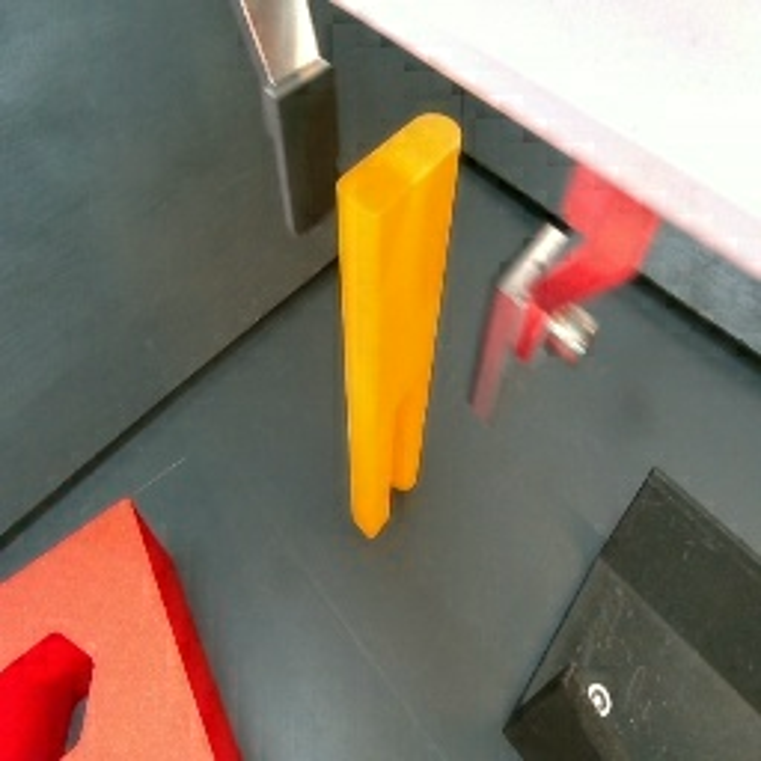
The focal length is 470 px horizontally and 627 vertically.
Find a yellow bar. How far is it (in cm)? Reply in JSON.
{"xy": [393, 206], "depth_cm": 11.5}
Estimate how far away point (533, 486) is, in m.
0.245
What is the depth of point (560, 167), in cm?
32.9
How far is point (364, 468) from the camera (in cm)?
19.1
